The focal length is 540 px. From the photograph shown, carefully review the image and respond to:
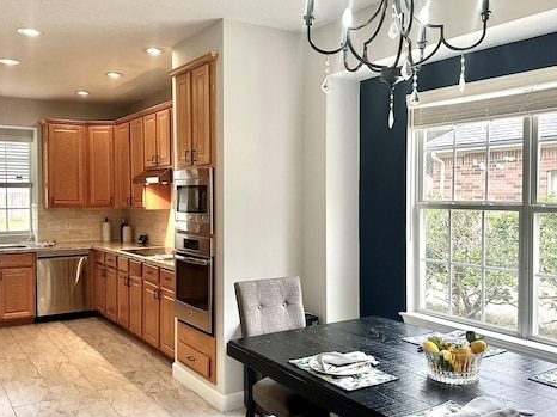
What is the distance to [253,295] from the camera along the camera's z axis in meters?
3.00

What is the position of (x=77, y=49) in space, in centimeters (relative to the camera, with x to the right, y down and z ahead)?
(-162, -128, 433)

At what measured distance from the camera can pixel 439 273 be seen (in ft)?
11.5

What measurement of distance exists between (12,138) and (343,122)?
15.0ft

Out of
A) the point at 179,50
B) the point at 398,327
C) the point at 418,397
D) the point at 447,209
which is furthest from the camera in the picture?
the point at 179,50

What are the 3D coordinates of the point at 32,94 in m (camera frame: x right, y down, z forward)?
(-2.88, -1.33, 6.30)

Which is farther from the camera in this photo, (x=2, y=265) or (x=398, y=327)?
(x=2, y=265)

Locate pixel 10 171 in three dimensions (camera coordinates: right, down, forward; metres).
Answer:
(-3.27, -0.45, 6.55)

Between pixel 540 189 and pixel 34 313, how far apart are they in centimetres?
533

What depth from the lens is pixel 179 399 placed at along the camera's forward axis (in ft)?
12.6

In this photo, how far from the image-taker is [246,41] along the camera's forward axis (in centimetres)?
369

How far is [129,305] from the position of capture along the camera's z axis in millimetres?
5315

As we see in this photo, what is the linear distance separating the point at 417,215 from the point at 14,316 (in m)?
4.61

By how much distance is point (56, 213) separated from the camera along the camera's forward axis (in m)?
6.70

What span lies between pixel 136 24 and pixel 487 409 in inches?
127

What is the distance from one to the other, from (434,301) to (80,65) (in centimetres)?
364

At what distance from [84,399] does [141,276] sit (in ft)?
4.67

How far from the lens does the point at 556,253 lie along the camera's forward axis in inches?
114

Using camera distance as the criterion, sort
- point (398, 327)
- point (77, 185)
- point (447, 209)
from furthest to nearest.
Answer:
point (77, 185)
point (447, 209)
point (398, 327)

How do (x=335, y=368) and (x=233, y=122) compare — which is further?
(x=233, y=122)

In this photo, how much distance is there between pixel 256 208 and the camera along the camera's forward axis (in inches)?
148

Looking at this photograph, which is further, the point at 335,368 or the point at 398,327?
the point at 398,327

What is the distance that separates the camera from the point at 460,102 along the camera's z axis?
3.25 meters
